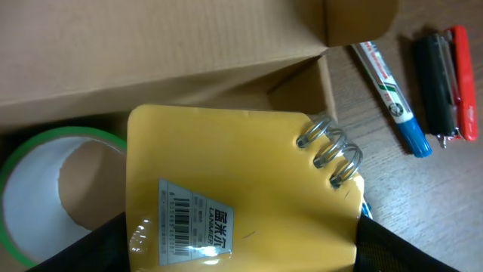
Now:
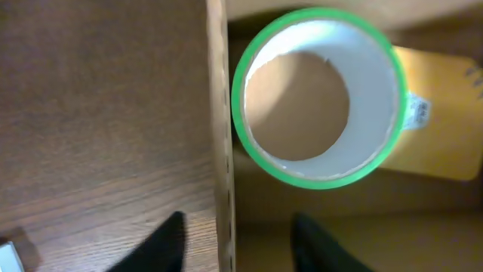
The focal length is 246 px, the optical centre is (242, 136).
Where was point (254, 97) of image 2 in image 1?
[71, 183]
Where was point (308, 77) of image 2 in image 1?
[117, 156]
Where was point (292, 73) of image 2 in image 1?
[102, 155]
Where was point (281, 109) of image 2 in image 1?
[98, 188]
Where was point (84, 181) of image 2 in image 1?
out of view
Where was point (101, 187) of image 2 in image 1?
out of view
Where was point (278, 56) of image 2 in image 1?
[85, 143]
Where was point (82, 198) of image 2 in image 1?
out of view
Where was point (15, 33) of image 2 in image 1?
out of view
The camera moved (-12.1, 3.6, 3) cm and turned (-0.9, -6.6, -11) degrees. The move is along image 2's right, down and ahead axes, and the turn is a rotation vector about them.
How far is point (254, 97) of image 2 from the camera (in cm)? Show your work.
In image 1: (71, 183)
Lens distortion: small
With the camera's turn undone = (71, 183) rotated by (0.9, 6.6, 11) degrees = (105, 147)
Shift in x = 105 - 254 = -149 px
Pixels from centre = 105 - 242 = -137 px
Depth = (focal length · move right - pixels from centre · move ahead) / shift = (246 · (-12.1) - (-137) · 3) / (-149) = (-2976.6 - (-411)) / (-149) = -2565.6 / (-149) = 17.2 cm
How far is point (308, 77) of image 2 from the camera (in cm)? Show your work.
In image 1: (117, 156)
Lens distortion: small
With the camera's turn undone = (117, 156) rotated by (0.9, 6.6, 11) degrees = (150, 131)
Shift in x = 150 - 308 = -158 px
Pixels from centre = 150 - 242 = -92 px
Depth = (focal length · move right - pixels from centre · move ahead) / shift = (246 · (-12.1) - (-92) · 3) / (-158) = (-2976.6 - (-276)) / (-158) = -2700.6 / (-158) = 17.1 cm
